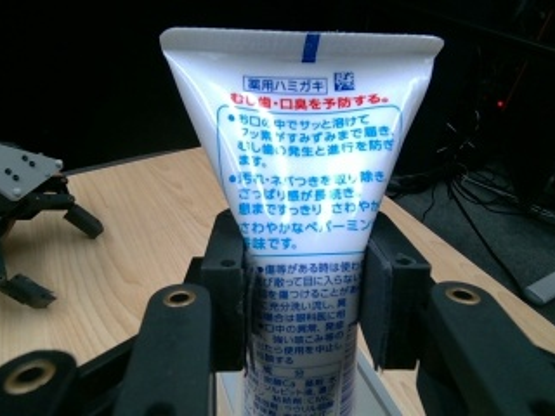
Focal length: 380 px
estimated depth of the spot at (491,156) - 191.3cm.
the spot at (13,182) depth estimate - 29.0cm.
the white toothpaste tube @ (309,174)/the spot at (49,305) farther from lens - The spot at (49,305).
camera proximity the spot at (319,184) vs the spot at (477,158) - The spot at (319,184).
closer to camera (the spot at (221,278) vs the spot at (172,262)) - The spot at (221,278).
